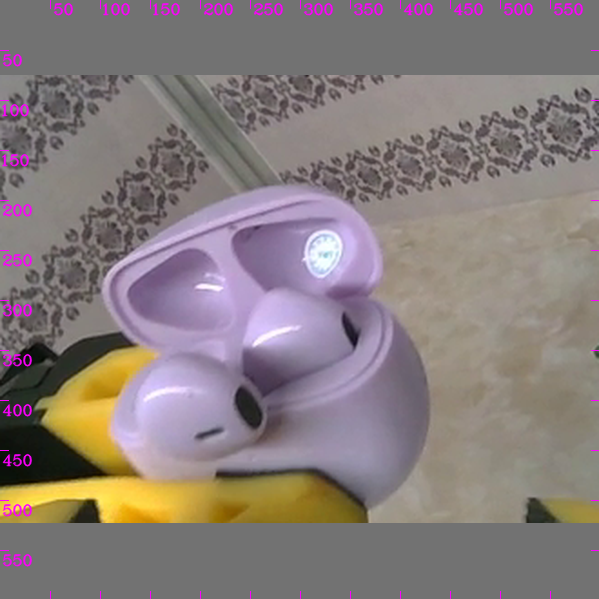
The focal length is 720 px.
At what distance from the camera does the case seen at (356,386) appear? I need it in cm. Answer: 9.9 centimeters
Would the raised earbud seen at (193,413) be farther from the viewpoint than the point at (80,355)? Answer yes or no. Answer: no
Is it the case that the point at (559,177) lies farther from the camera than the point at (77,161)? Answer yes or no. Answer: no
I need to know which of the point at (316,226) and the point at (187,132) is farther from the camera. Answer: the point at (187,132)
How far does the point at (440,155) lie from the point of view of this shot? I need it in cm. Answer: 71.7 centimeters
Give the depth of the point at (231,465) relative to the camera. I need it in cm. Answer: 10.9 centimeters
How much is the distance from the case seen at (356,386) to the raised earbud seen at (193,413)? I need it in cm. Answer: 2.4 centimeters
